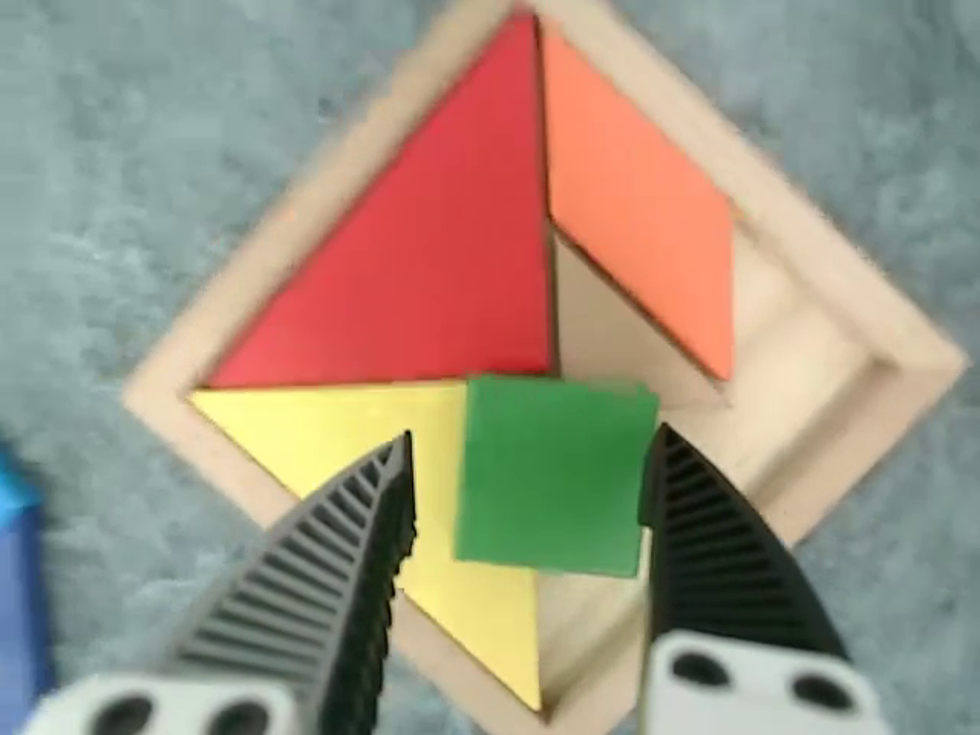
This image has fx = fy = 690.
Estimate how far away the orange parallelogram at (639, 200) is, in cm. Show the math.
Real size ≈ 2.7 cm
Endpoints: (587, 255), (685, 153)
Size in pixels = √((685 - 587)² + (255 - 153)²) = 141 px
Depth = focal length · real size / size in pixels = 690 · 2.7 / 141 = 13.2 cm
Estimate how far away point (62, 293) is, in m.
0.148
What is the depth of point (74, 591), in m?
0.154
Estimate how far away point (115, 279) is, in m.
0.147
